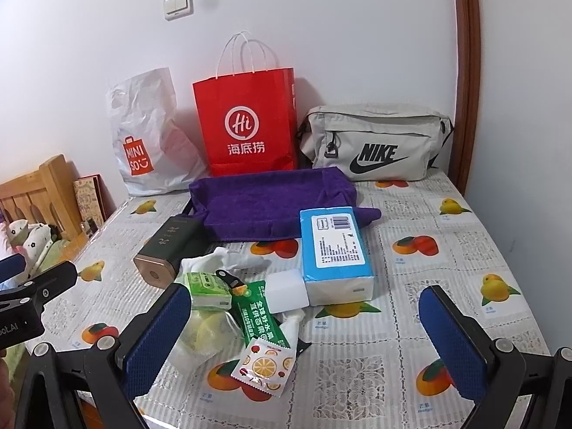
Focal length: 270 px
> If the green snack packet at (250, 308) were shoved sideways into the blue tissue pack, which side of the green snack packet at (250, 308) would take the hit, left or right, as the camera sees it?
right
> If your gaze crosses the photo side to side and lands on the blue tissue pack earlier than the green snack packet at (250, 308), which edge is it heading toward, right or left?
left
